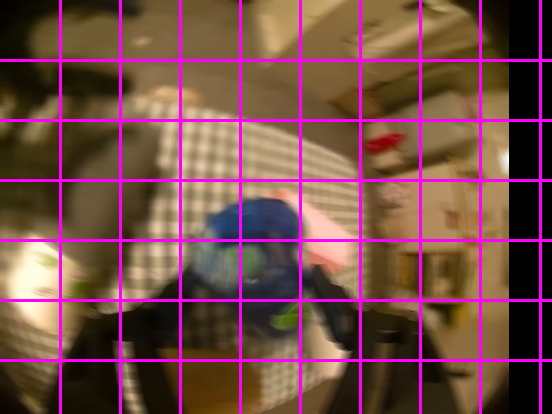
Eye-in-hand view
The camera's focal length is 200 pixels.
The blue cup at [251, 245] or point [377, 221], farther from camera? Of the blue cup at [251, 245] and point [377, 221], the one with the larger depth is point [377, 221].
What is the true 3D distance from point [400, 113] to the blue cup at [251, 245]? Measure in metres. Between point [400, 113] and the blue cup at [251, 245], the distance is 1.94 meters.
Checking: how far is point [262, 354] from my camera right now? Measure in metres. Measured from the camera, point [262, 354] is 0.18 meters away.
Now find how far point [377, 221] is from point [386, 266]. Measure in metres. Straight-line distance, point [386, 266] to point [377, 221]: 0.43 meters.
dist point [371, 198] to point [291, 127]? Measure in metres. Point [291, 127] lies at a distance from point [371, 198] of about 0.91 meters.
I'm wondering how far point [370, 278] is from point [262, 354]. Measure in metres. The 3D distance between point [262, 354] and point [370, 278] comes to 1.44 meters.
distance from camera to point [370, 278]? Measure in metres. The distance from the camera to point [370, 278] is 1.26 meters.
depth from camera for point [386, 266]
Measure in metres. The camera sees point [386, 266] at a depth of 1.42 meters.
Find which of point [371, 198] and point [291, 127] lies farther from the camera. As for point [371, 198] and point [291, 127], the farther away is point [371, 198].
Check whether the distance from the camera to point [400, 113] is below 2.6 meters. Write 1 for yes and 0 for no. 1
